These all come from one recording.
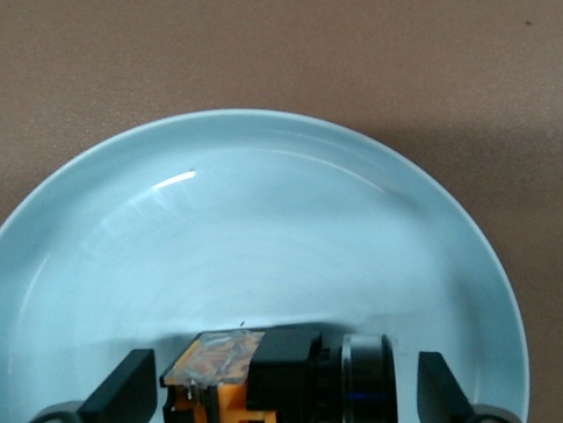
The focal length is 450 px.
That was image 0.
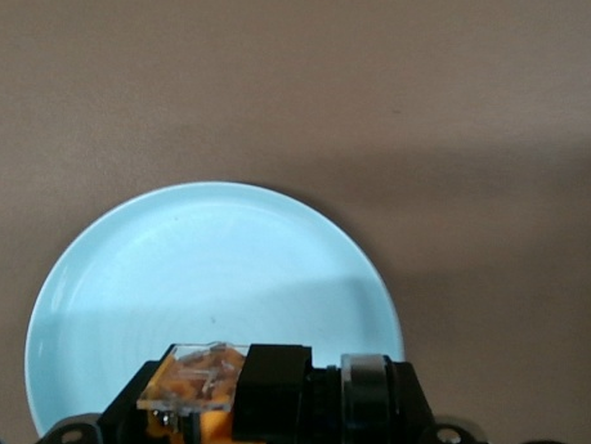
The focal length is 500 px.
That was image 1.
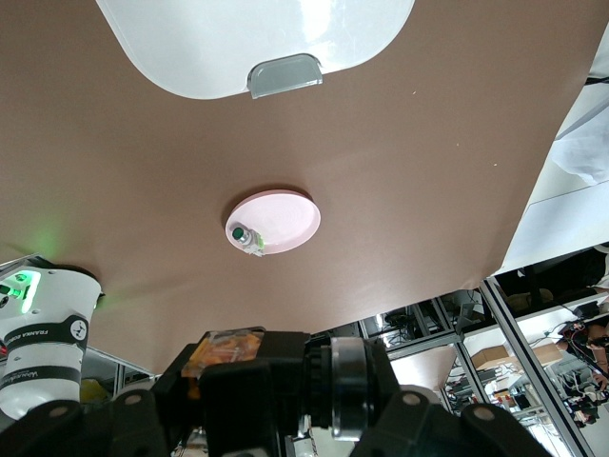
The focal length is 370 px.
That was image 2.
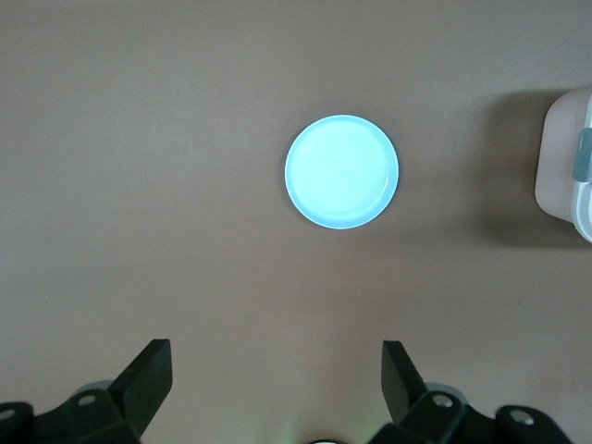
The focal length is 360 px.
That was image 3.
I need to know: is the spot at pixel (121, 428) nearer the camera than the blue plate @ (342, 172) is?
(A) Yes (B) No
(A) Yes
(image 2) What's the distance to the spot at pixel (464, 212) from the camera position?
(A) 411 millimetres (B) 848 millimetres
(B) 848 millimetres
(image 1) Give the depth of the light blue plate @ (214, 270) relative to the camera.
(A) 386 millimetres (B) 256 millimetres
(B) 256 millimetres
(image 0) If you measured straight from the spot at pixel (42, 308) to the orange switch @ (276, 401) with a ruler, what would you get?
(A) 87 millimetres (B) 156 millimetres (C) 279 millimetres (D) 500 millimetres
(A) 87 millimetres
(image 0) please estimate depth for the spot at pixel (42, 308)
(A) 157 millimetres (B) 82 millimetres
(A) 157 millimetres
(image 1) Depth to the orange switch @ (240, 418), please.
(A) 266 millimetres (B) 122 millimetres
(B) 122 millimetres
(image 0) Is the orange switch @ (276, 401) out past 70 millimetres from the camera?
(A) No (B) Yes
(B) Yes
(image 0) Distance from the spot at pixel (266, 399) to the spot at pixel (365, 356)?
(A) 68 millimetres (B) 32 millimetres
(B) 32 millimetres
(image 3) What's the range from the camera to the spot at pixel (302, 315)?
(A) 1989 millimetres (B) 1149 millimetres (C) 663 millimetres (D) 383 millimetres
(C) 663 millimetres
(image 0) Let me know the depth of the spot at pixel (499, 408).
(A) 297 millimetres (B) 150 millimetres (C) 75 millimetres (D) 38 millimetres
(B) 150 millimetres
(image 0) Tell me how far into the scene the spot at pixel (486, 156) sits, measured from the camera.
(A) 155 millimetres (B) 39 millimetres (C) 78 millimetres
(A) 155 millimetres
